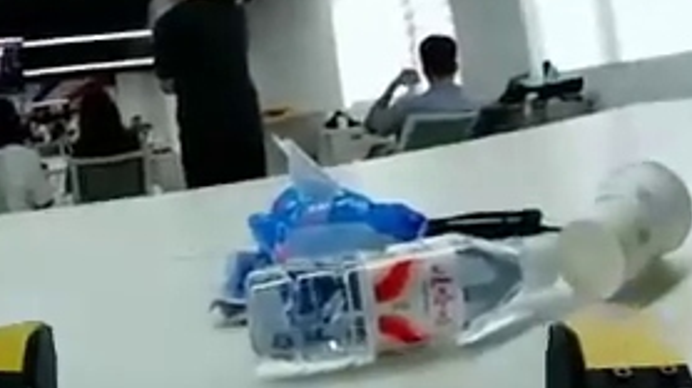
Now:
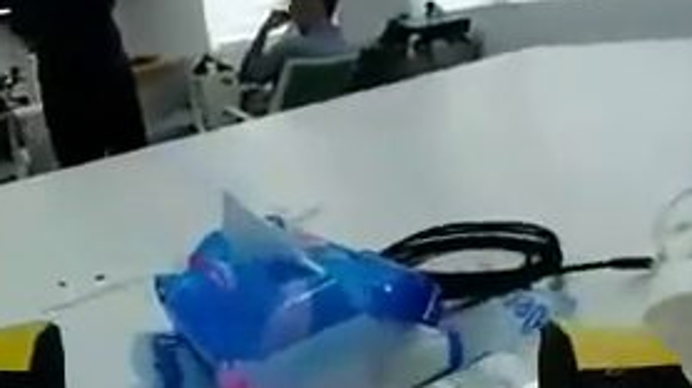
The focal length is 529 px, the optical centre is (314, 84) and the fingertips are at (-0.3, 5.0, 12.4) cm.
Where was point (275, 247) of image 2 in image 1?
[324, 189]
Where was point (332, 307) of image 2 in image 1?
[349, 214]
